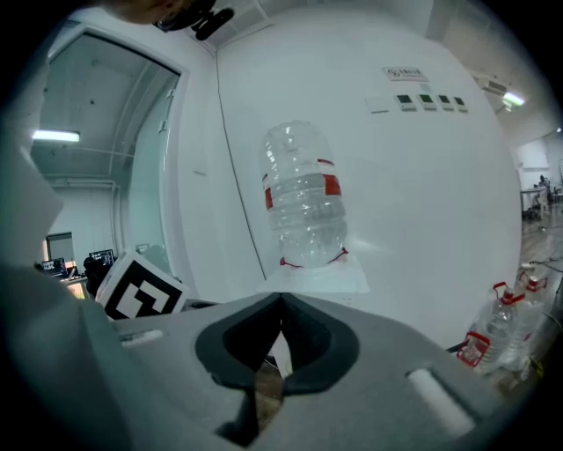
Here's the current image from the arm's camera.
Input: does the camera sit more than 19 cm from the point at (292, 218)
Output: yes
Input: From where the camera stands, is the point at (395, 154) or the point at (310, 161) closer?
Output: the point at (310, 161)
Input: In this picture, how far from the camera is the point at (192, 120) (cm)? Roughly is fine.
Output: approximately 68 cm
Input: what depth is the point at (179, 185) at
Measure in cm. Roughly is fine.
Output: approximately 61 cm
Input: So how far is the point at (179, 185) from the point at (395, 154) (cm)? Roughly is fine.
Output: approximately 107 cm
